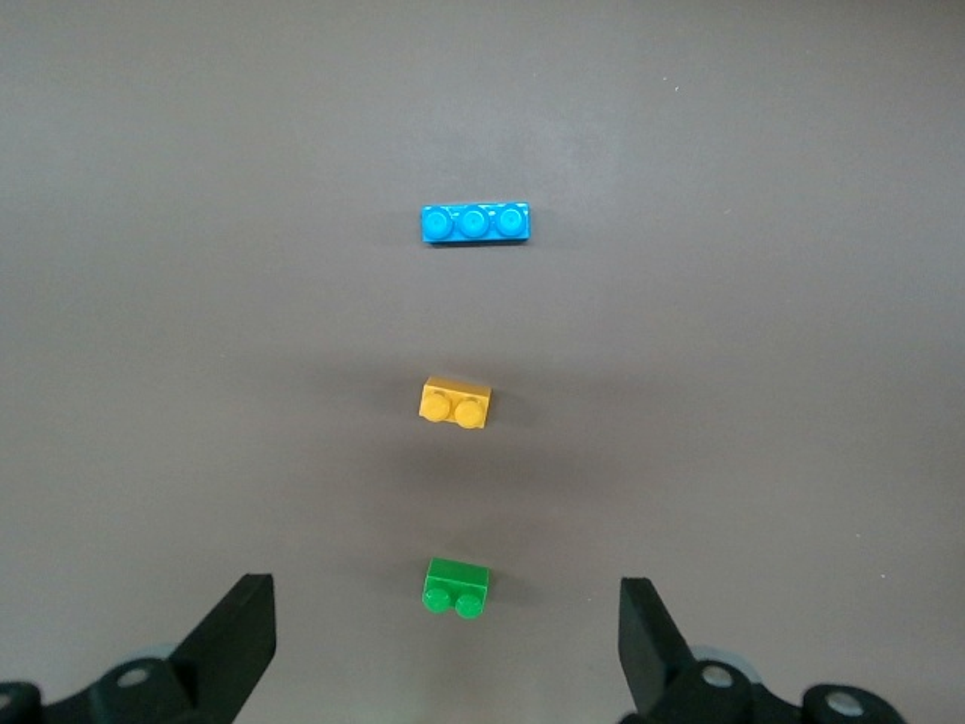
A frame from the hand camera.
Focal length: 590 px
the on-screen vertical direction for getting the yellow block near <450, 400> to the blue three-stud brick near <468, 222> is up
Direction to move the gripper sideways, away from the yellow block near <450, 400>: right.
The position of the yellow block near <450, 400>, relative to the green brick near <457, 584> in the camera's left/right, up/down and forward/back directions, is 0.5 centimetres left, 18.6 centimetres up and 3.9 centimetres back.
